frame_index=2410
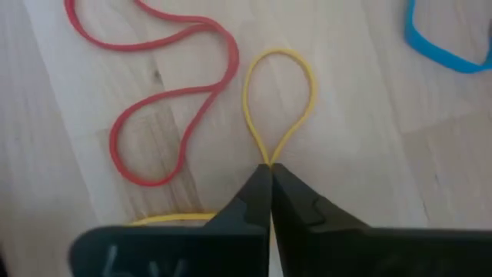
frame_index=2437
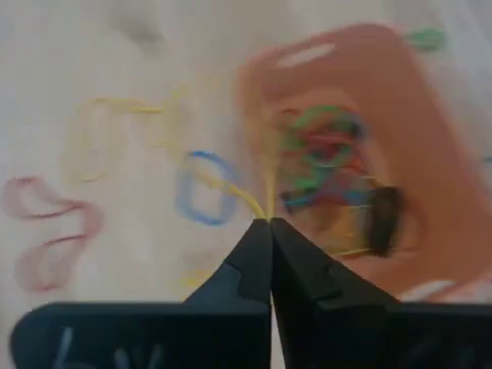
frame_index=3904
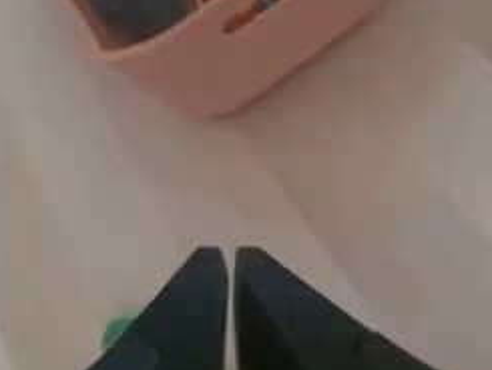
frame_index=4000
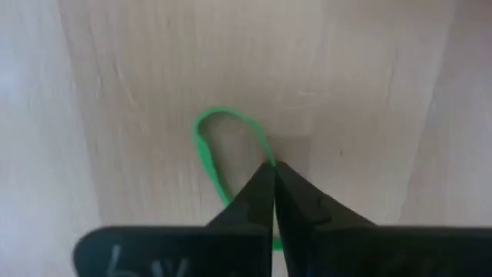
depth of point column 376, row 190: 0.104 m
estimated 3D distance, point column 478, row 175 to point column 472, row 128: 0.022 m
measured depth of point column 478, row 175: 0.102 m
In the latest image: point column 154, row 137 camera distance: 0.096 m
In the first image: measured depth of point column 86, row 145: 0.098 m
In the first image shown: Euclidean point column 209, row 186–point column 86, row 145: 0.051 m
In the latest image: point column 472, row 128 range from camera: 0.094 m
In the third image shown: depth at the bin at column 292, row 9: 0.245 m
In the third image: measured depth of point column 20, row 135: 0.328 m
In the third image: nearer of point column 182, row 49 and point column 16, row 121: point column 182, row 49
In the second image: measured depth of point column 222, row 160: 0.301 m
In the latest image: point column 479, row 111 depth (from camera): 0.092 m
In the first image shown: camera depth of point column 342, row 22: 0.097 m
